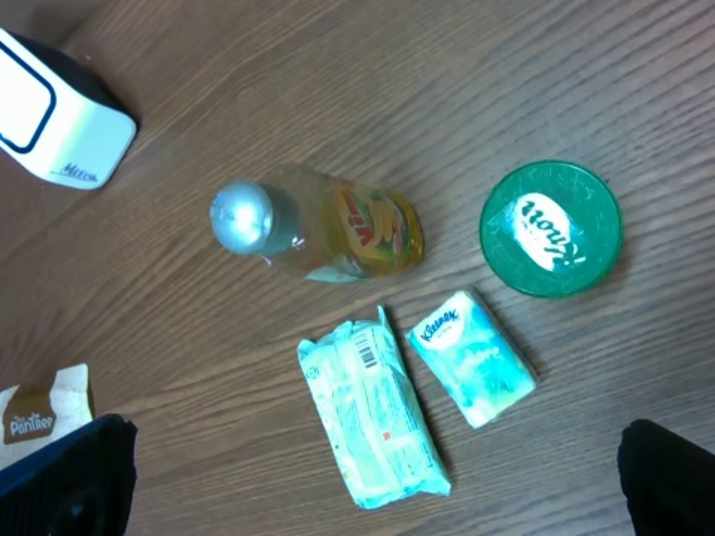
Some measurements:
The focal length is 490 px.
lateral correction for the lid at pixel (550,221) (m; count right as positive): 0.073
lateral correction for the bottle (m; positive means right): -0.028
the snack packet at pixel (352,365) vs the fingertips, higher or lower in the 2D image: higher
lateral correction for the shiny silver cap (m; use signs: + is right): -0.056
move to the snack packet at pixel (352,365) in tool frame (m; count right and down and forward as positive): -0.027, 0.131, 0.205
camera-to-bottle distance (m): 0.230
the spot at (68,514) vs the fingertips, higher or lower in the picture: lower
